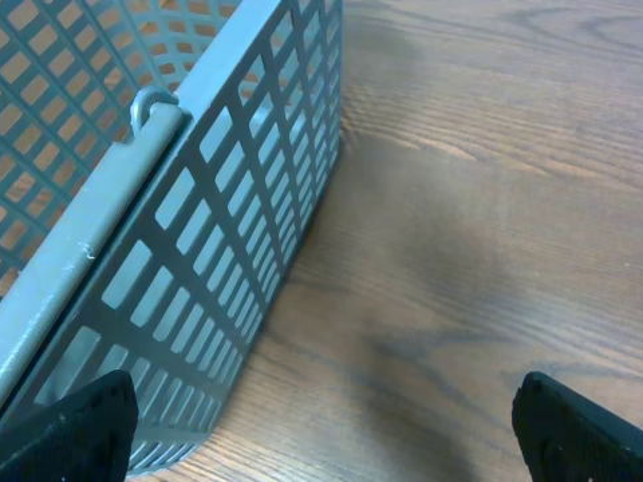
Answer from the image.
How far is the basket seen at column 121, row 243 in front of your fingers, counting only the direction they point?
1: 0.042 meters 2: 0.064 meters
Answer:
1: 0.042 meters
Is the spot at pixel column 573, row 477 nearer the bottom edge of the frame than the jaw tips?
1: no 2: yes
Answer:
2: yes
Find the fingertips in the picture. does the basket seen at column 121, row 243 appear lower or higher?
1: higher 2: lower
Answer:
1: higher
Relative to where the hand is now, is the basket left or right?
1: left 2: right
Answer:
1: left
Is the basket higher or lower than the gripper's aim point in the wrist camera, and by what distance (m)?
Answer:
Up: 0.016 meters
